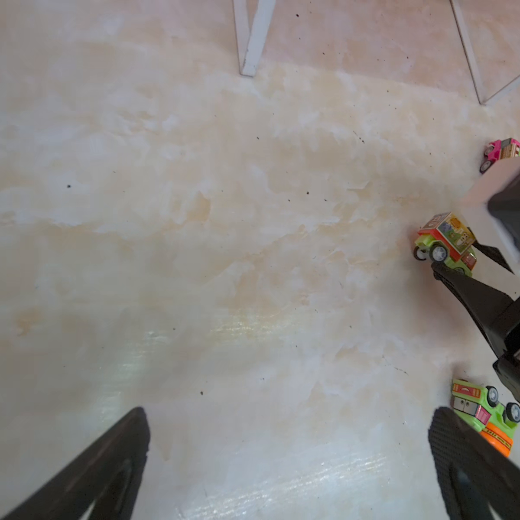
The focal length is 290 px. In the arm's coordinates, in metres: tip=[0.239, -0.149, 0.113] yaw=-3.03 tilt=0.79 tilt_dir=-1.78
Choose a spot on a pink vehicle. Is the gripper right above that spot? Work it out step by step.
Pink vehicle: pixel (504, 148)
Spot straight below the gripper: (239, 381)
Gap right in the picture: about 0.259 m
Gap up in the picture: about 0.201 m
Picture right, in the arm's axes = (cos(yaw), sin(yaw)) = (cos(-3.03), sin(-3.03)) = (-0.994, -0.111)
Picture up, in the arm's axes = (-sin(yaw), cos(yaw)) = (0.111, -0.994)
Move = gap right * picture right + gap up * picture up = 0.259 * (-0.994, -0.111) + 0.201 * (0.111, -0.994) = (-0.235, -0.229) m
Target = tip + move = (0.239, -0.149) + (-0.235, -0.229) = (0.004, -0.378) m
Length of the move = sqrt((-0.235)^2 + (-0.229)^2) = 0.328 m
Lined up (within 0.02 m)? 0.328 >= 0.02, so no
